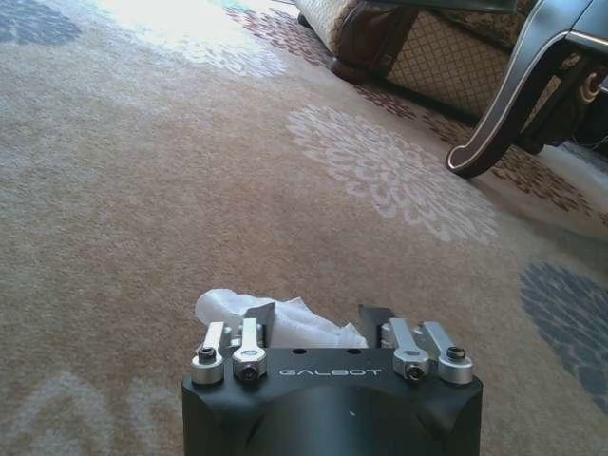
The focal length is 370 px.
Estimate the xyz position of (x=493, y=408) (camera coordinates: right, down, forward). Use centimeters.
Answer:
(17.4, 16.0, 33.3)

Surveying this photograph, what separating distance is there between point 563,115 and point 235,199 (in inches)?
57.93

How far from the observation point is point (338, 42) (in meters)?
1.124

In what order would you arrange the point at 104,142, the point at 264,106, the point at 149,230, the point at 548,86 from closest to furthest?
the point at 149,230
the point at 104,142
the point at 264,106
the point at 548,86

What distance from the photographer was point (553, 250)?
2.360ft

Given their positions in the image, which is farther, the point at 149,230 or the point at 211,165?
the point at 211,165

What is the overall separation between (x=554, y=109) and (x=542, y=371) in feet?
4.328

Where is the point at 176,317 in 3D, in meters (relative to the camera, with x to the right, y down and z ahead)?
(-0.092, 0.064, 0.277)

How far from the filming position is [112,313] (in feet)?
0.850

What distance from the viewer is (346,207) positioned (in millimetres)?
520

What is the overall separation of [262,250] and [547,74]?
2.335ft

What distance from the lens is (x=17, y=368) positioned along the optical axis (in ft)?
0.688

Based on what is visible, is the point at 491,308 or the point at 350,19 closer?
the point at 491,308

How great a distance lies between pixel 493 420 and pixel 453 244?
0.291 meters

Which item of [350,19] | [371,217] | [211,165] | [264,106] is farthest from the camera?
[350,19]

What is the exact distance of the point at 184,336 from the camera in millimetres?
268

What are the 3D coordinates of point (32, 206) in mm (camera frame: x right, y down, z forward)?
(-220, -21, 304)

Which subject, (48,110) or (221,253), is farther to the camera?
(48,110)

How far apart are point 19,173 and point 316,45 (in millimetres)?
1377

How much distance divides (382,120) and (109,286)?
85.9 centimetres

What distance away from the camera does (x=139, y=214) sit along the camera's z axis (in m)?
0.347

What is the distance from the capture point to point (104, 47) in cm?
62.7

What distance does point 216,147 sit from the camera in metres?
0.506
